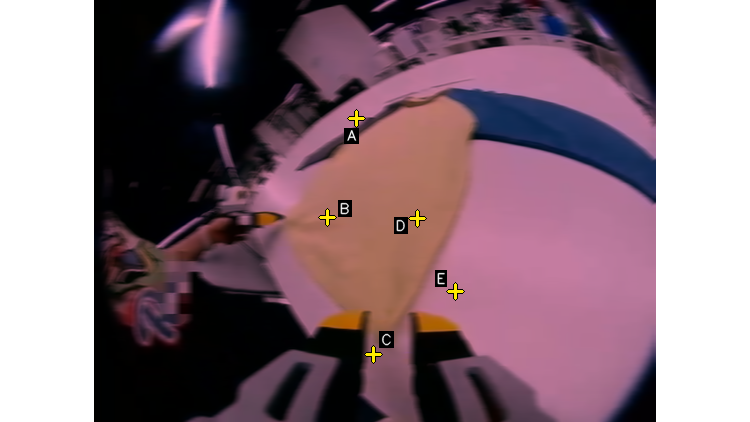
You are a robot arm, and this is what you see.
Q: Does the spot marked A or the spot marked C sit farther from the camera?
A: spot marked A
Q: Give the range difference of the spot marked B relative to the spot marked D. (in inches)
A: 4.0
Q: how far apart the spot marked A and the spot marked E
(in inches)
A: 26.2
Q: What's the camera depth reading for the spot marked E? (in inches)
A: 4.5
